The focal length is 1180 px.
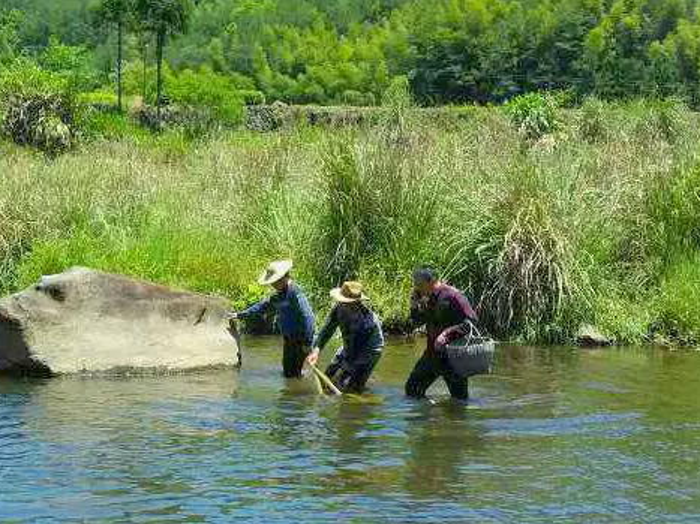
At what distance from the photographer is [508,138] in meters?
21.8

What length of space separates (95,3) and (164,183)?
136ft

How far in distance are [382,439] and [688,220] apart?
914 centimetres

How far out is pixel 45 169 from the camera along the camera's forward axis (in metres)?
21.6

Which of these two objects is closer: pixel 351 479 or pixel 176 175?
pixel 351 479

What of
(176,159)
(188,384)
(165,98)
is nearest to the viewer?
(188,384)

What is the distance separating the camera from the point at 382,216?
60.2ft

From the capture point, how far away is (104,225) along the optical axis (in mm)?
19910

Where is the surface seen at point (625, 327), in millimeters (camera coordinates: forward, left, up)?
(17761, -4071, -960)

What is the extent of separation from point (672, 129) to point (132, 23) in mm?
39788

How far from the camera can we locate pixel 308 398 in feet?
43.2

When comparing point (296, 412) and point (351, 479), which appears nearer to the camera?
point (351, 479)

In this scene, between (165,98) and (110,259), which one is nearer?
(110,259)

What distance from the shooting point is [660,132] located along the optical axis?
78.0 ft

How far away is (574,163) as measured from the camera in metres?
19.0

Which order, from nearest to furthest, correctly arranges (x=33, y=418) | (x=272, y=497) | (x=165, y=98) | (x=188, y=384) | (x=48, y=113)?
1. (x=272, y=497)
2. (x=33, y=418)
3. (x=188, y=384)
4. (x=48, y=113)
5. (x=165, y=98)

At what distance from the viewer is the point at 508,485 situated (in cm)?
993

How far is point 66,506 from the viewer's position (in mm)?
8927

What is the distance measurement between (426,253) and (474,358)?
5643 millimetres

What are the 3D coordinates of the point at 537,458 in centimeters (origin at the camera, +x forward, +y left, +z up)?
(1087, -169, -178)

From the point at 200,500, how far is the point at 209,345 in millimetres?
5835

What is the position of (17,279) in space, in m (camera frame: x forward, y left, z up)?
(18.92, 5.38, -0.28)

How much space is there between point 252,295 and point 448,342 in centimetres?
552
